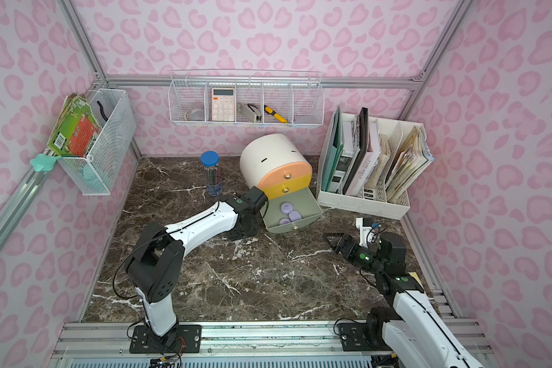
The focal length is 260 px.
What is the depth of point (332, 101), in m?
1.061
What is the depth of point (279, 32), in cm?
86.1
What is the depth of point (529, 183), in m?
0.640
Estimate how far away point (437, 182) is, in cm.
93.7
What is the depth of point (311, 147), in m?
1.253
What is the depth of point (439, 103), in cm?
91.5
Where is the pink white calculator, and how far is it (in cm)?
(223, 101), 96.5 cm
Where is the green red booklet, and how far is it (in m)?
(76, 127), 0.740 m
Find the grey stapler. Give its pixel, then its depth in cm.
(247, 109), 103.4 cm
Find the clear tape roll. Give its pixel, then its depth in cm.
(197, 115), 99.6 cm
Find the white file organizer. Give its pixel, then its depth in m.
(360, 165), 0.855 m
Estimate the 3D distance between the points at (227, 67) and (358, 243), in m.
0.750
